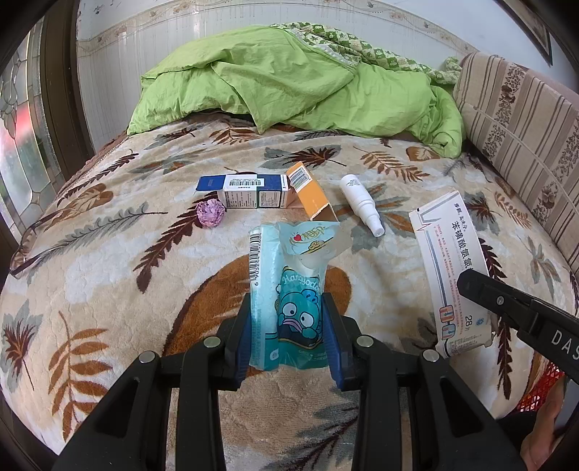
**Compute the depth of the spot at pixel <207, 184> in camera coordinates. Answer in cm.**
It's about 24.6 cm away.

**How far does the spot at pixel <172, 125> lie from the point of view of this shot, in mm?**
Estimated at 517 mm.

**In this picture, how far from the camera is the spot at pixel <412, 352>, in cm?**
I'd say 13.9 cm.

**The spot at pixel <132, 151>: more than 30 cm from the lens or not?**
yes

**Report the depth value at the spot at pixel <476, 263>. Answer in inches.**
4.3 in from the camera.

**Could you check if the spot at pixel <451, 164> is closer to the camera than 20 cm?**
no

